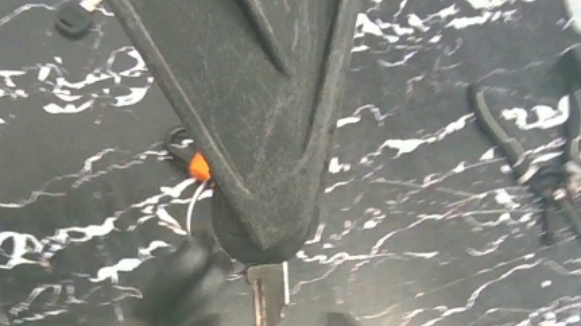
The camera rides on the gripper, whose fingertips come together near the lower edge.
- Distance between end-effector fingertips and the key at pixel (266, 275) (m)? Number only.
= 0.019
